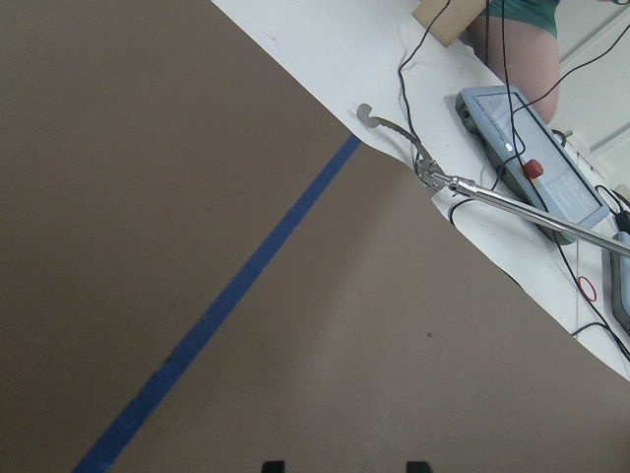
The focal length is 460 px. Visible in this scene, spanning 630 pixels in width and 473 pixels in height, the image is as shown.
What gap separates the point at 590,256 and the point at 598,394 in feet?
1.51

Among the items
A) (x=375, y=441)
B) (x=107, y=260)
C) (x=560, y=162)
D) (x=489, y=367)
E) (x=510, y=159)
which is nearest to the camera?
(x=107, y=260)

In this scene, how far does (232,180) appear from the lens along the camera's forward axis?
0.916 feet

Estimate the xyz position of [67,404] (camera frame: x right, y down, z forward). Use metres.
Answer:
(-0.097, 0.065, 0.178)

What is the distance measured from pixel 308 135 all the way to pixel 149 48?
12.1cm

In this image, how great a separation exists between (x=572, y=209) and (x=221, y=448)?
0.72m

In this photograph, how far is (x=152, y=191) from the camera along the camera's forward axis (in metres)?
0.24

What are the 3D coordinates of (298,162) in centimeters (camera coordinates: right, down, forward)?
(-1.2, -5.4, 32.1)

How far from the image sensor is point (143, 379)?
0.647 feet

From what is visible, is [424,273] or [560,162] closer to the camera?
[424,273]

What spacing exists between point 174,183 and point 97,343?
9.8cm

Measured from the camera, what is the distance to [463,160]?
68.3cm

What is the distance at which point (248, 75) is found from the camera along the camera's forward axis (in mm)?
338

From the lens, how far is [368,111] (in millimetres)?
579

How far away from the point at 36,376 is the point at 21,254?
0.175ft

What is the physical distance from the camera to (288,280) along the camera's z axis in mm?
265

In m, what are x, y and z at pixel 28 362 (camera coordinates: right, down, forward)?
(-0.112, 0.048, 0.178)

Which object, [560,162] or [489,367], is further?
[560,162]

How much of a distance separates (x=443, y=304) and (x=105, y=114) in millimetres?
250

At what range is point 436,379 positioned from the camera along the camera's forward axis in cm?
29.0

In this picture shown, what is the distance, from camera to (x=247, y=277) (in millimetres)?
251

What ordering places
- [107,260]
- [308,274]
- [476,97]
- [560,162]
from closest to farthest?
[107,260] → [308,274] → [476,97] → [560,162]

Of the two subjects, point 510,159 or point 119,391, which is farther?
point 510,159
